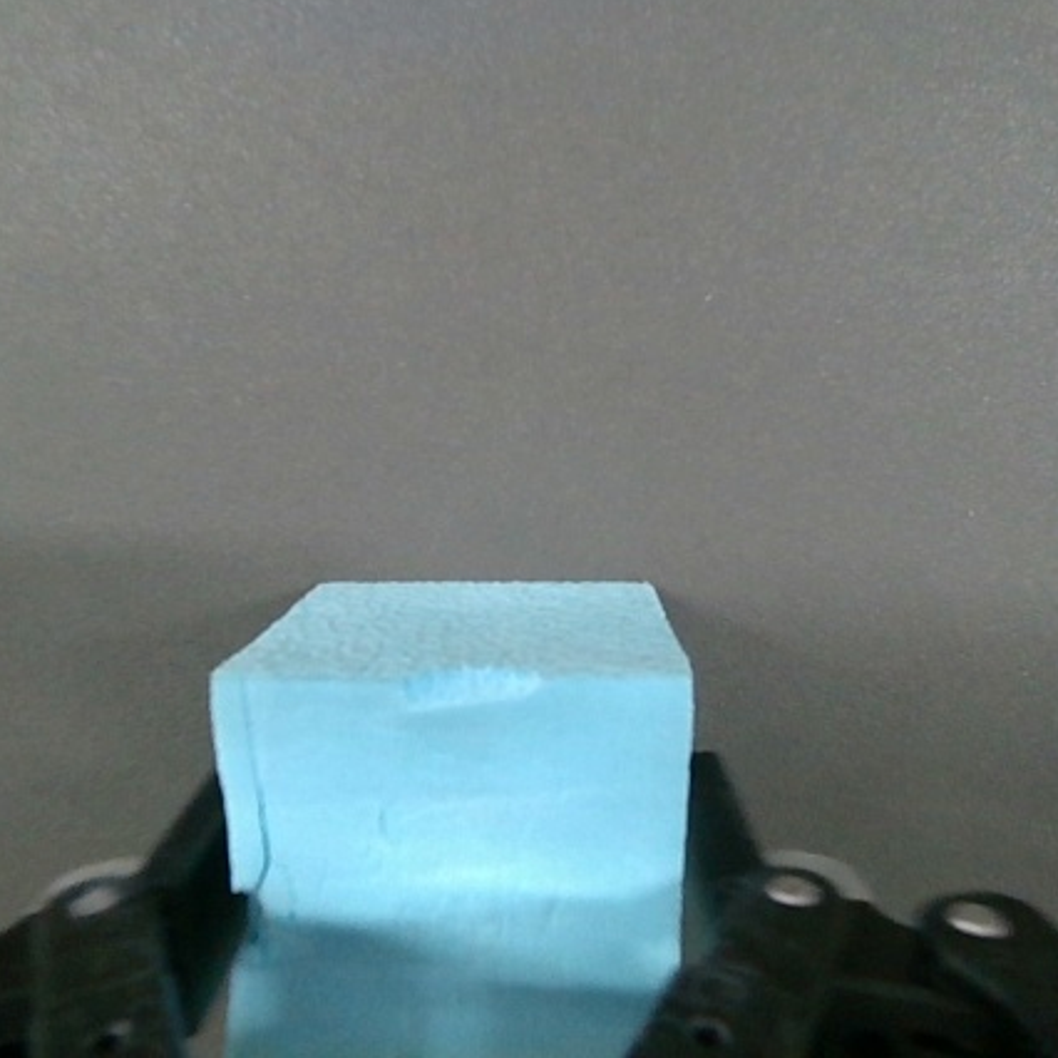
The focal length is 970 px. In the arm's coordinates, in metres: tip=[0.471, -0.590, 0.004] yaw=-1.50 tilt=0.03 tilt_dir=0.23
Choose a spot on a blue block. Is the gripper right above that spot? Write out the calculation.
Blue block: at (453, 758)
Where the gripper would land: (473, 836)
Offset right in the image ≈ 0.001 m
Offset up in the image ≈ 0.028 m
Image right, in the arm's axes = (cos(yaw), sin(yaw)) = (cos(-1.50), sin(-1.50)) = (0.071, -0.997)
Image up, in the arm's axes = (-sin(yaw), cos(yaw)) = (0.997, 0.071)
Move = offset right · image right + offset up · image up = 0.001 · (0.071, -0.997) + 0.028 · (0.997, 0.071) = (0.028, 0.001) m
Goal = tip + move = (0.471, -0.590) + (0.028, 0.001) = (0.499, -0.589) m
Distance to move = √(0.028² + 0.001²) = 0.028 m
Lined up (within 0.02 m)? 0.028 ≥ 0.02, so no
